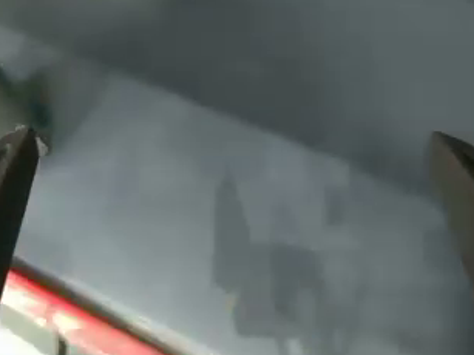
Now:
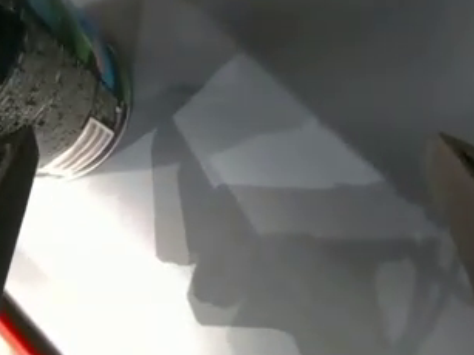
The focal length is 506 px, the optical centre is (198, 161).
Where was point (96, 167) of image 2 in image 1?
hidden
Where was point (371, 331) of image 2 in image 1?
[217, 199]
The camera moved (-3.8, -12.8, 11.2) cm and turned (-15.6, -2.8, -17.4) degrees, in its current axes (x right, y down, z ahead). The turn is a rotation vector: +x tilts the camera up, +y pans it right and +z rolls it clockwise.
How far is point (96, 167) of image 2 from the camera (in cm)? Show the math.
Match in image 1: hidden, so can't triangulate
Depth by eye ≈ 22.5 cm
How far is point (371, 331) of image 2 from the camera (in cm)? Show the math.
Match in image 1: (217, 199)
Lens distortion: small
Without the rotation = (217, 199) rotated by (15.6, 2.8, 17.4) degrees = (251, 70)
Parallax in y = 70 - 331 = -261 px
Pixels from centre = 70 - 161 = -91 px
Depth = (focal length · move down - pixels from centre · move ahead) / parallax = (506 · (-12.8) - (-91) · 11.2) / (-261) = (-6476.8 - (-1019.2)) / (-261) = -5457.6 / (-261) = 20.9 cm
